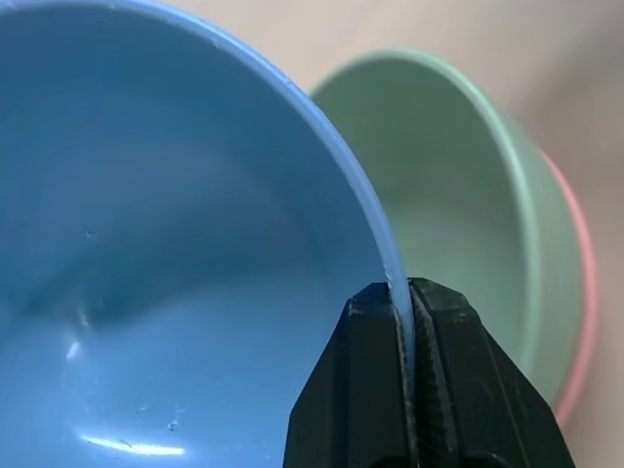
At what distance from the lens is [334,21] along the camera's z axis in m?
0.30

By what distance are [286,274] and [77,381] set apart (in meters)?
0.07

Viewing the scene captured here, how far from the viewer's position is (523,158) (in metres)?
0.13

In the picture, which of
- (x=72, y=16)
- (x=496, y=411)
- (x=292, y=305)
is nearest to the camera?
(x=496, y=411)

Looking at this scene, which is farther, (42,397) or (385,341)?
(42,397)

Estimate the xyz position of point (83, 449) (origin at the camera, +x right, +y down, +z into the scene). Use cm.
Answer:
(-6.2, 5.9, 14.1)

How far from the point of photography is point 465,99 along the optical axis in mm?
161

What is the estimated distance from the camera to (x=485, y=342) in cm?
6.9

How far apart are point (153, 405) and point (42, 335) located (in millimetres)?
38

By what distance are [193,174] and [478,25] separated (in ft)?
0.55

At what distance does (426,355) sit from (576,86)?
0.16 meters

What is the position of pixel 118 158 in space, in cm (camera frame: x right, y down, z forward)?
(-4.6, -1.8, 12.6)

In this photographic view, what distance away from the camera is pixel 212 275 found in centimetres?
13.5

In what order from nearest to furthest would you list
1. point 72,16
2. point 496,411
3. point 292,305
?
point 496,411, point 72,16, point 292,305

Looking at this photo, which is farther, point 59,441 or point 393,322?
point 59,441

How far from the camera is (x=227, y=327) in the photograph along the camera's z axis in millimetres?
135

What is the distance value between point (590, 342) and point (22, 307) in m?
0.17

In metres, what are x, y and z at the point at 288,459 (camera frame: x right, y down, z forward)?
(-0.003, 0.027, 0.060)

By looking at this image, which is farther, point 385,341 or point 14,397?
point 14,397

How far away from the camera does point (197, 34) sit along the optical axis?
0.273 feet

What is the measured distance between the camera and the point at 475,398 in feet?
0.20

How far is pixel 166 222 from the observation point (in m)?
0.13

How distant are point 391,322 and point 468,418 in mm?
19
